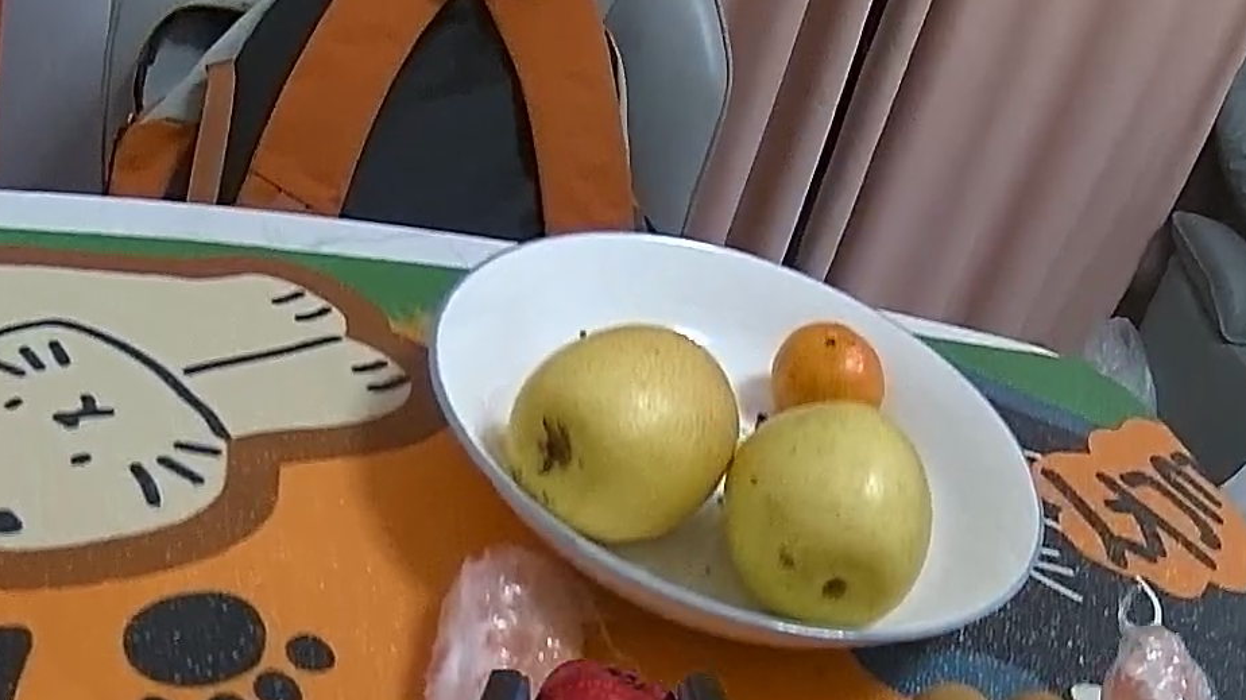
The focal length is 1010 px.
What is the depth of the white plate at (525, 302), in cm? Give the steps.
Real span ≈ 19.9 cm
Opposite edges: (447, 302), (1017, 587)
Apparent span = √((1017 - 447)² + (587 - 302)²) = 637 px
Distance from the camera = focal length × real span / apparent span = 1010 × 19.9 / 637 = 31.6 cm
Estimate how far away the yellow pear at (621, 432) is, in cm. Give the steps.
Real span ≈ 6.2 cm
Opposite edges: (555, 516), (694, 342)
Apparent span = √((694 - 555)² + (516 - 342)²) = 223 px
Distance from the camera = focal length × real span / apparent span = 1010 × 6.2 / 223 = 28.1 cm
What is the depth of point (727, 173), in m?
1.599
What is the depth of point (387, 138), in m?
0.615
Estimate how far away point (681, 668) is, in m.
0.274
